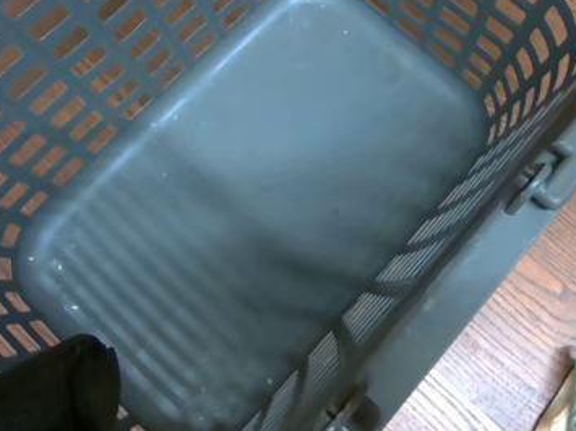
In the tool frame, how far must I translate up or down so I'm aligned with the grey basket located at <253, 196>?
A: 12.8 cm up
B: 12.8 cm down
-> B
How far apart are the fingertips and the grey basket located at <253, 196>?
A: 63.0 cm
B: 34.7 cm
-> B
